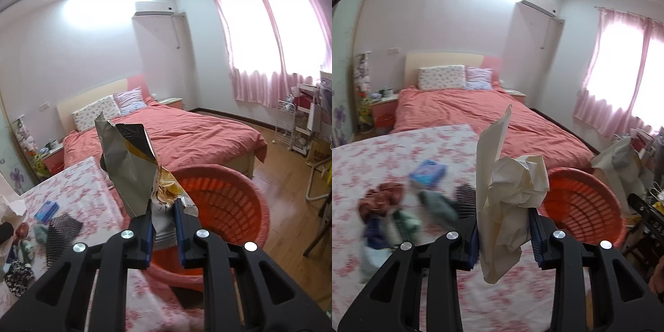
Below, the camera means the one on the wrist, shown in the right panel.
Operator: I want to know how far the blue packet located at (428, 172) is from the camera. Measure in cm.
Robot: around 29.2 cm
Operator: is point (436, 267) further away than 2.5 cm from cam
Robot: yes
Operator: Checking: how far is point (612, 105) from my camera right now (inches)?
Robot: around 69.5 in
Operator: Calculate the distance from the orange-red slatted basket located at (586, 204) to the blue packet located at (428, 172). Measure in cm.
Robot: around 47.6 cm
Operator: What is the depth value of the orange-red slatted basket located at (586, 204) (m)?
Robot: around 0.454 m
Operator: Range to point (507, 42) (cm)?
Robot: around 206.9 cm
